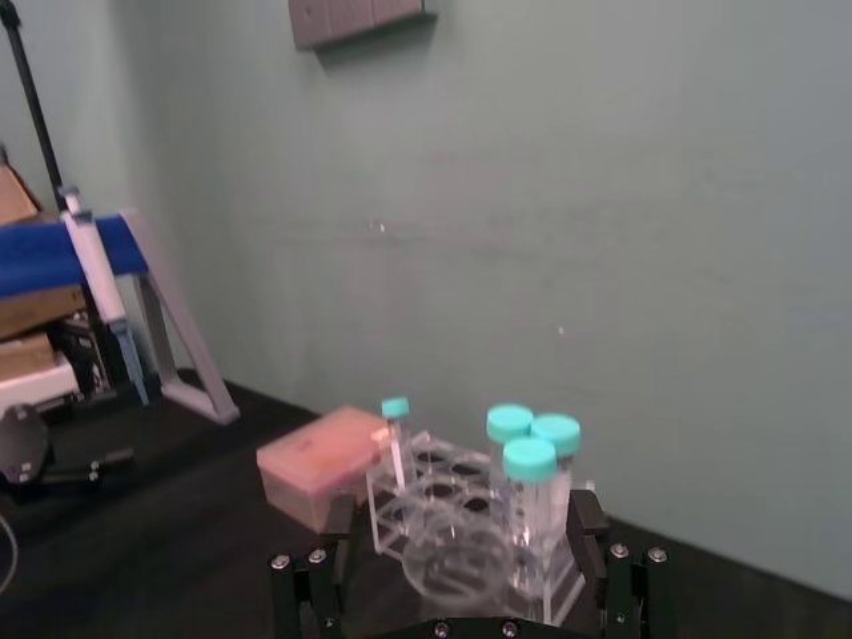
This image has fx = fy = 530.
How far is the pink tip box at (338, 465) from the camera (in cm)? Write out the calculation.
Actual size ≈ 12.2 cm
Endpoints: (268, 501), (381, 444)
Size in pixels = √((381 − 268)² + (501 − 444)²) = 127 px
Depth = focal length × actual size ÷ size in pixels = 530 × 12.2 ÷ 127 = 50.9 cm
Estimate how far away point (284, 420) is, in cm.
66.9
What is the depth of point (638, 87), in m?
0.595
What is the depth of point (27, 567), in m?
0.450
